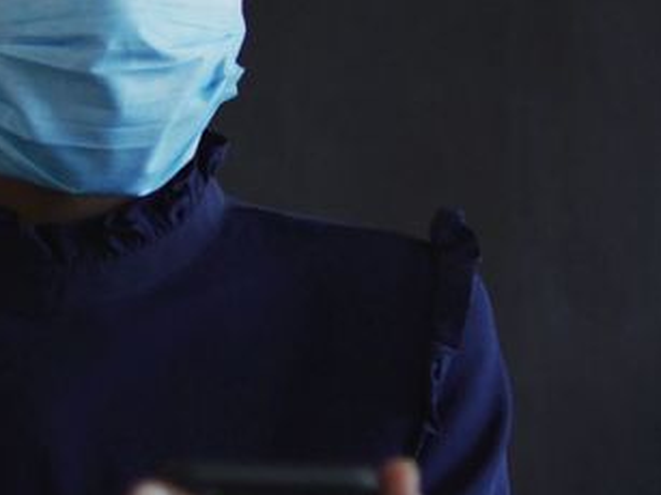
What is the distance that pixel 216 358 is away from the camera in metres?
1.24

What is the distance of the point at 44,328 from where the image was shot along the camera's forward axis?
4.08 ft

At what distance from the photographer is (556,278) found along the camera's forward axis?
2.14 meters

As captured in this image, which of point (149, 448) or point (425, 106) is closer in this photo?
point (149, 448)

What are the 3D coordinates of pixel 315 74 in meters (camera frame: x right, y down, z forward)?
(-0.01, -0.17, 2.16)

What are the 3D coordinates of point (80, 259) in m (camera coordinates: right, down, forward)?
(-0.14, 0.01, 1.26)

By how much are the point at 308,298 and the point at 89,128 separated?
0.53 feet

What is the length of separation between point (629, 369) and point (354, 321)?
0.92m

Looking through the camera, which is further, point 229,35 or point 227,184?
point 227,184

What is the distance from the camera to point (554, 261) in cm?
215

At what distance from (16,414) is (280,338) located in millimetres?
149

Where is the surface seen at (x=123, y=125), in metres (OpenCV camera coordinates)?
(-0.12, -0.07, 1.30)

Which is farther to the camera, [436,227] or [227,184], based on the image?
[227,184]

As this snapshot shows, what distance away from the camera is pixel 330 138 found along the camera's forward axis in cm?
216

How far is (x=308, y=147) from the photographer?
2157 millimetres

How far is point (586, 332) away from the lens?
213cm

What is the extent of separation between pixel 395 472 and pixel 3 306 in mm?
503

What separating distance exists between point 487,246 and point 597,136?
15cm

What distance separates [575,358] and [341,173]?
285 mm

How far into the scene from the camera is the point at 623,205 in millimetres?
2150

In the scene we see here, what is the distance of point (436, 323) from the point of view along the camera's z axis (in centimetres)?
124
